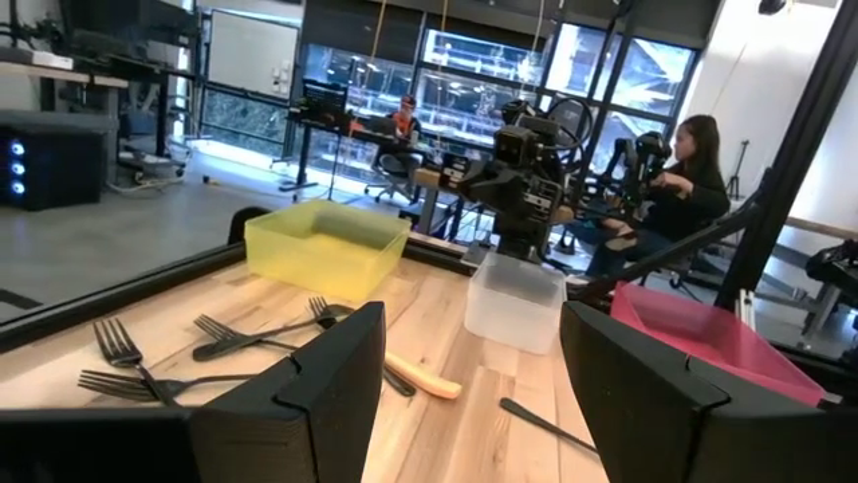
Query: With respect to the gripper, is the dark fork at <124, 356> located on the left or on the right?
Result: left
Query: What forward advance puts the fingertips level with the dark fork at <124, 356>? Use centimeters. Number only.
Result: 21.2
